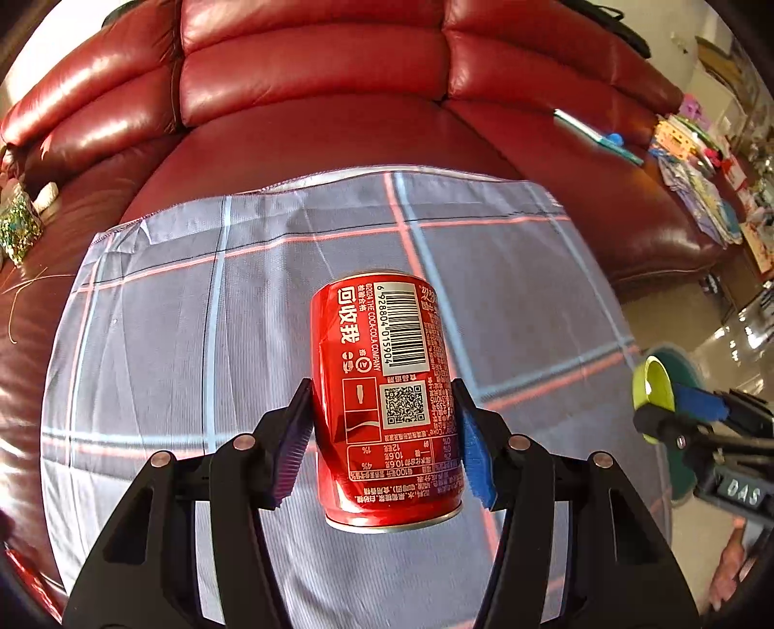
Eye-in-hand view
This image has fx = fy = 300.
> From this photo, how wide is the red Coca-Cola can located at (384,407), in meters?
About 0.047 m across.
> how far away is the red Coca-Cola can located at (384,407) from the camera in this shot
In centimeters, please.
Approximately 9.1 cm.
